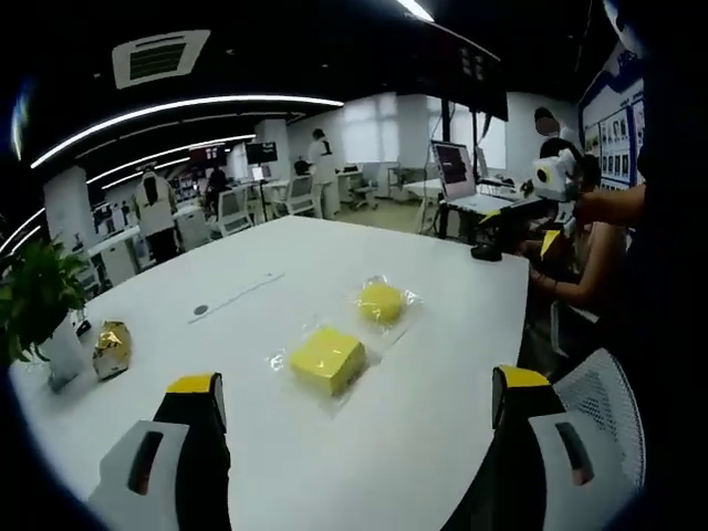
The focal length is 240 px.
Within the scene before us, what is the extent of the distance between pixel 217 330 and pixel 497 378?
477 mm

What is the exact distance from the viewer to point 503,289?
46.9cm

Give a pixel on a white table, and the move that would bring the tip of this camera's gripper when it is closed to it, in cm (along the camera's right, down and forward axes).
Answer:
[443, 387], offset (11.7, 11.5, 14.8)

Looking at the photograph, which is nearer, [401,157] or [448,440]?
[448,440]

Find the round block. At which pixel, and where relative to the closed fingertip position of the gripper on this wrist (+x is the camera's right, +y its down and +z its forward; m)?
[379,301], offset (0.040, 0.012, 0.279)

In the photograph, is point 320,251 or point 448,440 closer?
point 448,440

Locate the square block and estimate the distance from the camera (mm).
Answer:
(326, 361), 284 mm

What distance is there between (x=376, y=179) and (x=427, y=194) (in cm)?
302.4

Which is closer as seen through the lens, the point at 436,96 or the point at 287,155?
the point at 436,96

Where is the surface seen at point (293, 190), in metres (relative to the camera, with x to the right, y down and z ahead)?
(-0.866, -0.998, 2.939)

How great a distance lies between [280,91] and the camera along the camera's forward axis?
3498mm

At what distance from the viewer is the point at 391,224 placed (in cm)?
360.7

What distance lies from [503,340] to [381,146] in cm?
519.2

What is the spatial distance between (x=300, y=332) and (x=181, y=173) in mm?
6639

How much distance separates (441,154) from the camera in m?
0.789

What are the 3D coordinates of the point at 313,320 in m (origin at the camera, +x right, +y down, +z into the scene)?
(-0.085, 0.103, 0.430)

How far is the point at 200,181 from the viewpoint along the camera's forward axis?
260.2 cm

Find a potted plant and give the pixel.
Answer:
(34, 299)

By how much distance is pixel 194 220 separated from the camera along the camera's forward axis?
7.854ft

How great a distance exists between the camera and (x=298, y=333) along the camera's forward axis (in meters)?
0.397

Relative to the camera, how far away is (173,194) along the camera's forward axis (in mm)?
1947

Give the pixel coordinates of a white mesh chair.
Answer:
[603, 409]
